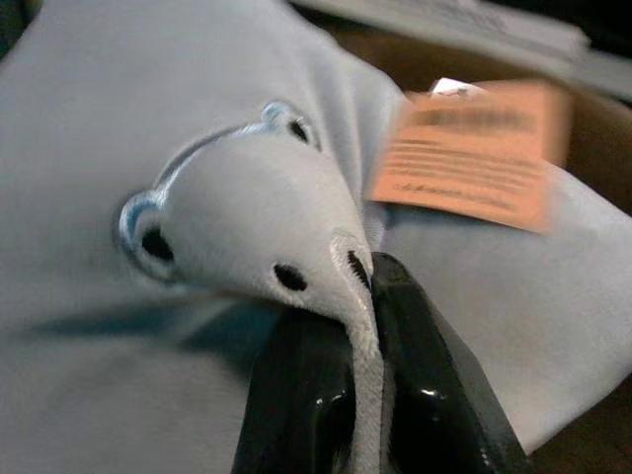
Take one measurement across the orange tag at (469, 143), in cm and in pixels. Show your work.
True span ≈ 4.7 cm
Endpoints: (394, 129), (548, 159)
Span in pixels = sqrt((548 - 394)^2 + (159 - 129)^2) = 157 px
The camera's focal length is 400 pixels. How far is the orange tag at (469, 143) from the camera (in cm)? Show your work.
Depth = focal length * true span / span in pixels = 400 * 4.7 / 157 = 12.0 cm
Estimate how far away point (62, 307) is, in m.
0.085
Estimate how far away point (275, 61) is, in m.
0.115
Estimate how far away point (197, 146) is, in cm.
8.3
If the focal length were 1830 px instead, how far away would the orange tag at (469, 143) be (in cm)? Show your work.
Depth = focal length * true span / span in pixels = 1830 * 4.7 / 157 = 54.8 cm
